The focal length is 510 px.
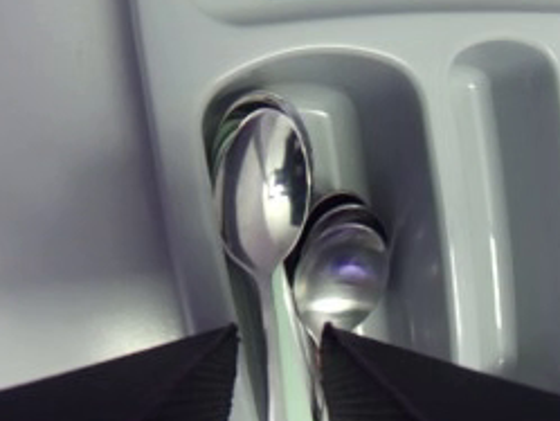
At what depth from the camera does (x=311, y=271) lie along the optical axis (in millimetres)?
137

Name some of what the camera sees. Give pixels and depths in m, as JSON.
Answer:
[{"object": "shiny metal spoon", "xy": [271, 278], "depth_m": 0.123}]

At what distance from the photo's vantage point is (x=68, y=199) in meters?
0.138

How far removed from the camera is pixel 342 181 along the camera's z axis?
15.8 centimetres

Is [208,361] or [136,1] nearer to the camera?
[208,361]

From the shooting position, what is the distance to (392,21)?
0.124 meters

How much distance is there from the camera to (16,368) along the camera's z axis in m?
0.135

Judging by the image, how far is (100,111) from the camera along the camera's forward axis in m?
0.140

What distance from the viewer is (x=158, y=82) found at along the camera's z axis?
114mm

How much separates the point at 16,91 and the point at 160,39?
52mm

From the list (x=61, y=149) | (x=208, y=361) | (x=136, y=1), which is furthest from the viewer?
(x=61, y=149)

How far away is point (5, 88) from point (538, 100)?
0.162 metres

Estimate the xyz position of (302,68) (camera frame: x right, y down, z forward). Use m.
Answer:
(0.006, -0.037, 0.131)

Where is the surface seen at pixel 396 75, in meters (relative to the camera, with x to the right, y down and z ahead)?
(0.030, -0.035, 0.128)

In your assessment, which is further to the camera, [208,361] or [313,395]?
[313,395]

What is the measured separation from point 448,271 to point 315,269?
3.6 centimetres

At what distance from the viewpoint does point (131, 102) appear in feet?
0.467

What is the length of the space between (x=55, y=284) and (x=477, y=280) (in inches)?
5.49
